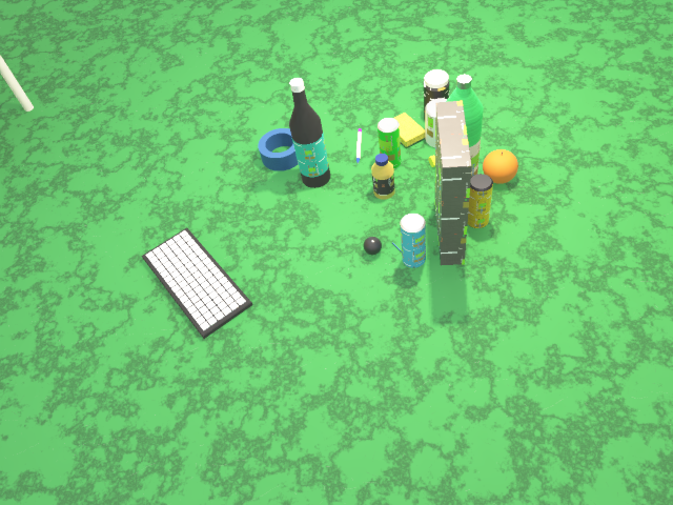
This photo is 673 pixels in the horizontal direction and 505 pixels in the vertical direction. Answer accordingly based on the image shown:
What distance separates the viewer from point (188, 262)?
57.29 inches

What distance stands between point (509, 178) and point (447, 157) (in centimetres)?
37.6

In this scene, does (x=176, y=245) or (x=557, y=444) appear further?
(x=176, y=245)

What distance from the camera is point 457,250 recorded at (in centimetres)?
133.8

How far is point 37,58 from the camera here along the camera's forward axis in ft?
6.934

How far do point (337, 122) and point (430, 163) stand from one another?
314mm

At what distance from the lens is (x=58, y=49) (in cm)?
213.0

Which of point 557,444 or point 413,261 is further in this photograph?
point 413,261

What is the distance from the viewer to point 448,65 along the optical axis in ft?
5.957

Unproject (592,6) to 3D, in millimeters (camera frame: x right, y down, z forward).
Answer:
(795, -762, 1907)

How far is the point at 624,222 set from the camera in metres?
1.394

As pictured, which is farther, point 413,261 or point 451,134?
point 413,261

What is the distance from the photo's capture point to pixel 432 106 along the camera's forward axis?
1547 millimetres

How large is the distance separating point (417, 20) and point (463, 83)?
803 mm

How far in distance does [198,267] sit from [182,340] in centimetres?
18.5

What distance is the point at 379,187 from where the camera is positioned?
1.495 meters

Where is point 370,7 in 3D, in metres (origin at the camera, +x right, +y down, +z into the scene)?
(0.114, -0.818, 2.054)
